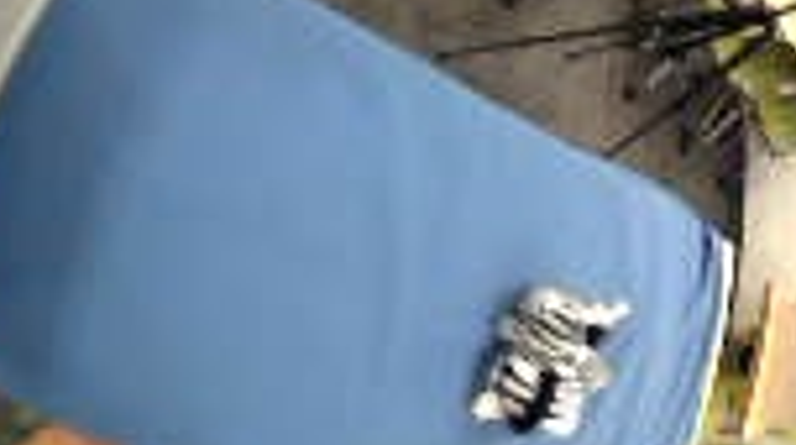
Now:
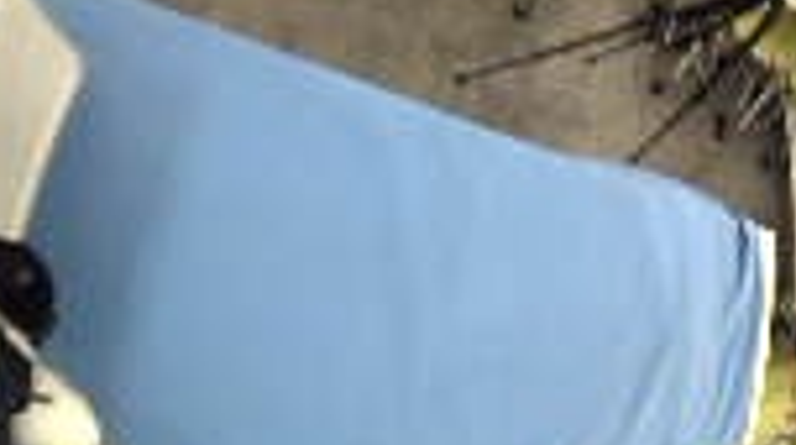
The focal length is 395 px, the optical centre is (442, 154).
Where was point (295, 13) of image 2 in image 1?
out of view
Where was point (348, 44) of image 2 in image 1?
[332, 3]
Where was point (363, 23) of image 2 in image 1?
out of view
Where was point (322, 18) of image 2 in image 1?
out of view
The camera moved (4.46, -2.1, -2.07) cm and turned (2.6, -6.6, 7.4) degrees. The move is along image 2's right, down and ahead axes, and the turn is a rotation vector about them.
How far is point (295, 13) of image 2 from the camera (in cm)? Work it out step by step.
Match in image 1: out of view, so can't triangulate
Depth by eye ≈ 116.8 cm
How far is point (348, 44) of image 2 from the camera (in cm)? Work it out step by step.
Match in image 1: (332, 3)
Lens distortion: too large to triangulate
Depth by eye ≈ 121.4 cm
